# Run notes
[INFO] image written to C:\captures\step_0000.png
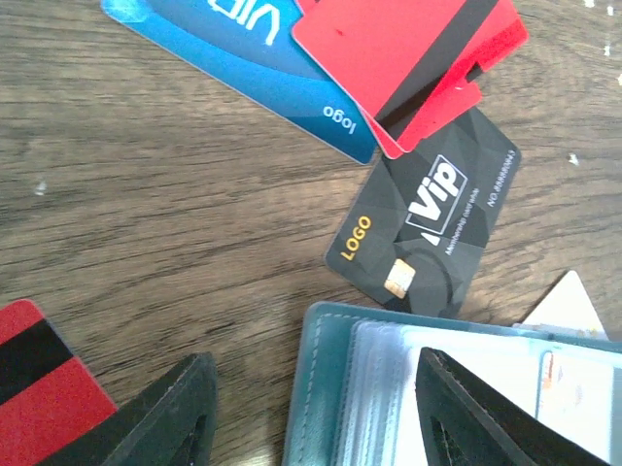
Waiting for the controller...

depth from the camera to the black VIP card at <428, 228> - 13.1 centimeters
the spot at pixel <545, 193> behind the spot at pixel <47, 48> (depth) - 6.7 centimeters
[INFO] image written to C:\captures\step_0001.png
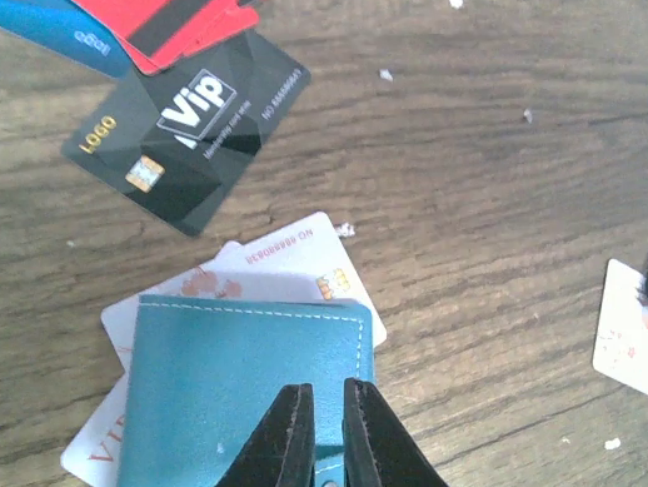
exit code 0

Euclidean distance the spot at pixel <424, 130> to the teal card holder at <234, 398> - 13.6 centimeters
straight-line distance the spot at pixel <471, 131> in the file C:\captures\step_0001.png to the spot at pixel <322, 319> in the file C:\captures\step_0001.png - 12.1 centimeters
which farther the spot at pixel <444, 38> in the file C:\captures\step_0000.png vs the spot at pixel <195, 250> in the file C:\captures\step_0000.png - The spot at pixel <444, 38> in the file C:\captures\step_0000.png
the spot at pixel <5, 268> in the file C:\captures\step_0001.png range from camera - 15.0 centimeters
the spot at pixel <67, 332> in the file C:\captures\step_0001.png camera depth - 15.1 centimeters
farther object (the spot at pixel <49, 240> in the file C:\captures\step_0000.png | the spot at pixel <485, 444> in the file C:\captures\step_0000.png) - The spot at pixel <49, 240> in the file C:\captures\step_0000.png
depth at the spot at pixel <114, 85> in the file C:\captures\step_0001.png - 17.3 centimeters
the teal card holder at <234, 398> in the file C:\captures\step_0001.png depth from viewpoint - 14.3 centimeters
